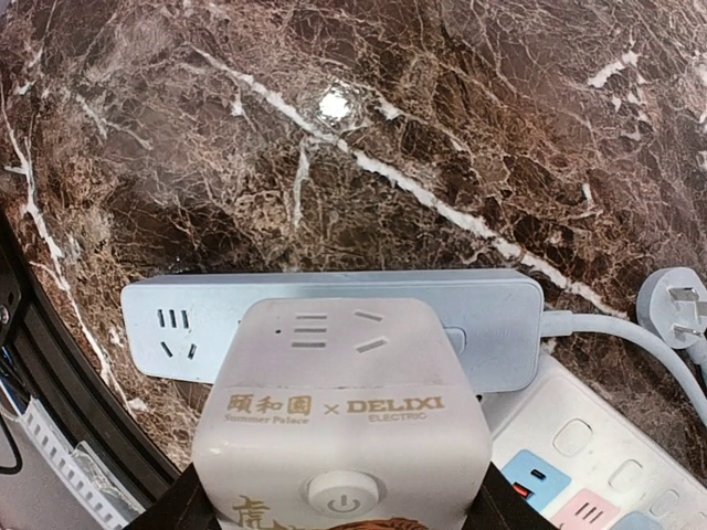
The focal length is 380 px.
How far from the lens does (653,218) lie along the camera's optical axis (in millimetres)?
134

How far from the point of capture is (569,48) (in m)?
0.135

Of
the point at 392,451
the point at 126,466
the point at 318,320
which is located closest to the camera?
the point at 392,451

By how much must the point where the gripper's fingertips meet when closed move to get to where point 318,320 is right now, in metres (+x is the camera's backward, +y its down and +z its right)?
(-0.007, -0.037, -0.007)

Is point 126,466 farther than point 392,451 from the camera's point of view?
Yes

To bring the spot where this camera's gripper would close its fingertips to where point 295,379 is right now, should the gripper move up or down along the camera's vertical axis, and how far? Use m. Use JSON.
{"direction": "up", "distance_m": 0.028}

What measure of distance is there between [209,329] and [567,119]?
176 mm

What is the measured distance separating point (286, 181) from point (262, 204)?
15 millimetres

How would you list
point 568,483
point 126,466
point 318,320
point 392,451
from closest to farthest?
point 392,451 < point 318,320 < point 568,483 < point 126,466

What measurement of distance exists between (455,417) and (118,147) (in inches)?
8.11

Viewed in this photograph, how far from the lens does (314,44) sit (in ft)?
0.508

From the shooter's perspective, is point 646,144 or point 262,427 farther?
point 646,144

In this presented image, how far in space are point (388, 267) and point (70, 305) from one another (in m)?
0.193

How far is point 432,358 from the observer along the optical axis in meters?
0.083

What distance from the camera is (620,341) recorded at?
142 mm

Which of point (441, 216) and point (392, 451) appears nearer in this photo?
point (392, 451)

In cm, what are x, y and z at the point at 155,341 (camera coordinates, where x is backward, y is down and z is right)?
(-14.6, 3.2, -8.0)

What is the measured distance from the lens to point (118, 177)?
7.01 inches

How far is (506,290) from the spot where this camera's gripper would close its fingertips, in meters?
0.077

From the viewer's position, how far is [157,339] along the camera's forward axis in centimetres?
14.5

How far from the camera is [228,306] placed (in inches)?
5.45

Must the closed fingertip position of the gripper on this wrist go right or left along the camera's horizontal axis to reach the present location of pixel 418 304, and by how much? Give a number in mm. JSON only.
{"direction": "right", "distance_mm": 22}

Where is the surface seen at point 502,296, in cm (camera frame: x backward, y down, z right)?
(-12.4, 1.0, 5.5)

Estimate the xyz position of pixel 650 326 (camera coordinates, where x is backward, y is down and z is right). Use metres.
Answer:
(-0.127, 0.026, 0.134)

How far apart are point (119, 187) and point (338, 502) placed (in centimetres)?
18.9

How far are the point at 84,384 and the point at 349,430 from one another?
21.8cm

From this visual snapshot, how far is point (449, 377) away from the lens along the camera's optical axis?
0.251ft
